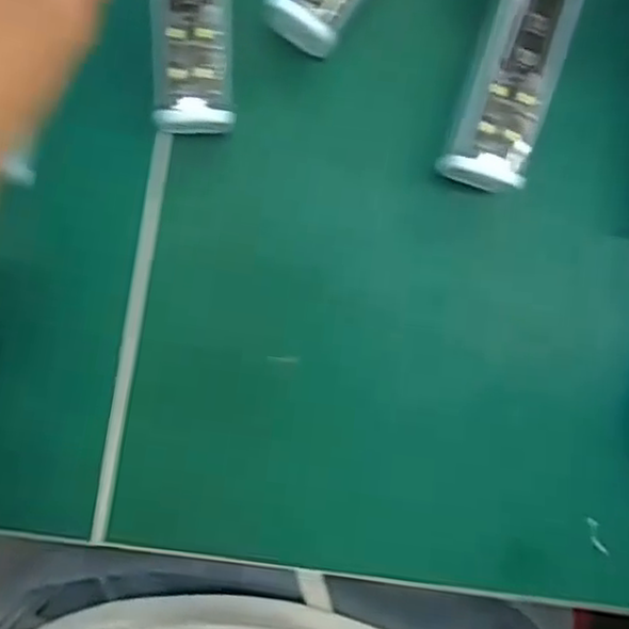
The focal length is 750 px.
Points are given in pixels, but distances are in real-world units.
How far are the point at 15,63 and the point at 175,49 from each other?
4.51 inches

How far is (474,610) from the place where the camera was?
43.3 cm

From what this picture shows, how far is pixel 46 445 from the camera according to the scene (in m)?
0.312

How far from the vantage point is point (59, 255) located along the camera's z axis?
30.8 centimetres

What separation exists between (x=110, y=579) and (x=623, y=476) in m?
0.263

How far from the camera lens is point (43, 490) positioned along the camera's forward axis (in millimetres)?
311

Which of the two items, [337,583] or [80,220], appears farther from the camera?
[337,583]

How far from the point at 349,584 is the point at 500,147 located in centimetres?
24.0

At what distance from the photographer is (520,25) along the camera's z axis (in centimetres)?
29.2

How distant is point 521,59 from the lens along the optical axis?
29.3 cm

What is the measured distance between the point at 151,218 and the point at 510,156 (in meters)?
0.153

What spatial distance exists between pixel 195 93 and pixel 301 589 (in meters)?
0.259

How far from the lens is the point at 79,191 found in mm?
307

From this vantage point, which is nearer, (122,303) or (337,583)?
(122,303)

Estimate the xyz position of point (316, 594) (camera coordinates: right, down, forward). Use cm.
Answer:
(0.0, 14.1, 40.5)

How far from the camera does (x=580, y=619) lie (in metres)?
0.931

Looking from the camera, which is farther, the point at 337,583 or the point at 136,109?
the point at 337,583

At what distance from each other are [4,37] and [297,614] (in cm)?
32.3

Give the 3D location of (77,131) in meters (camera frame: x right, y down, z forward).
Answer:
(-0.100, -0.077, 0.302)

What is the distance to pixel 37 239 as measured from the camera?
302 mm

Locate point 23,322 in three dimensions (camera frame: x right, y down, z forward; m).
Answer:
(-0.119, 0.002, 0.302)
